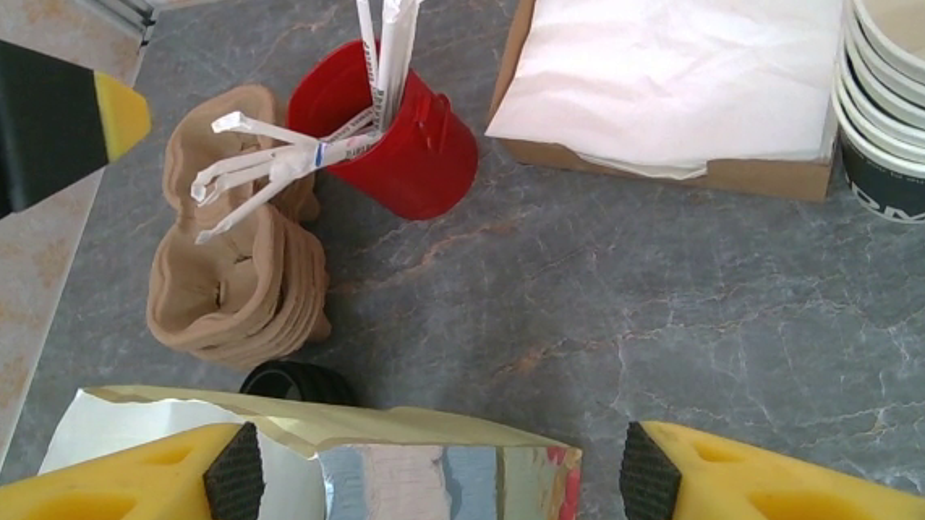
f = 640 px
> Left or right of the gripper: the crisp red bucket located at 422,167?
Left.
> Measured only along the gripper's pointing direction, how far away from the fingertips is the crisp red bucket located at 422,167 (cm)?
About 33.6cm.
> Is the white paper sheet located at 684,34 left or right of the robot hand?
Right.
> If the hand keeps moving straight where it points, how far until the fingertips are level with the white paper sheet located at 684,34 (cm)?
About 34.6cm.
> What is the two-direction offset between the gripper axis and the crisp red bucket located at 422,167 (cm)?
Left 1.1cm; down 9.1cm.
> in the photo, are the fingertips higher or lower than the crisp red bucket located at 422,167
Lower.
